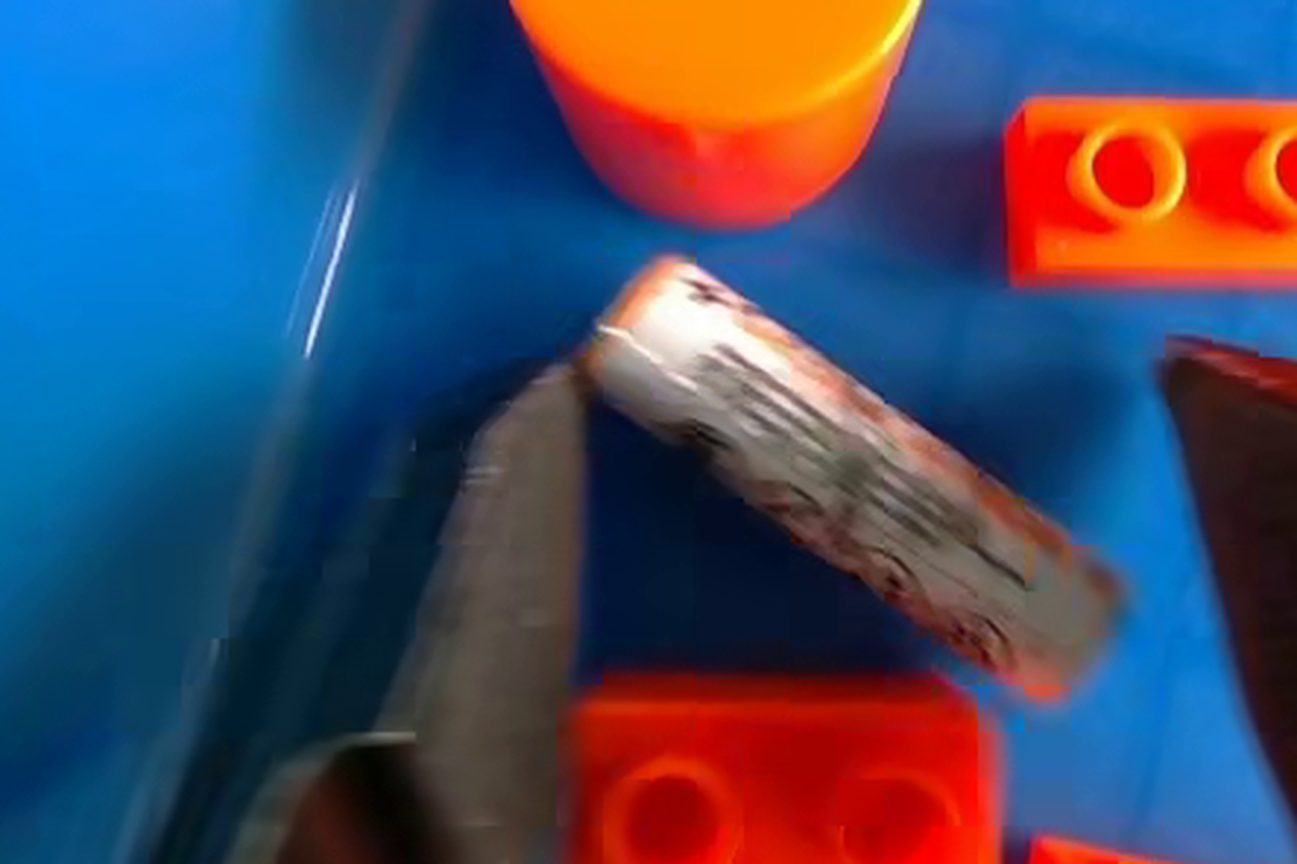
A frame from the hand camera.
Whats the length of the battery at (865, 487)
51 mm
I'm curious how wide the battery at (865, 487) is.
14 mm
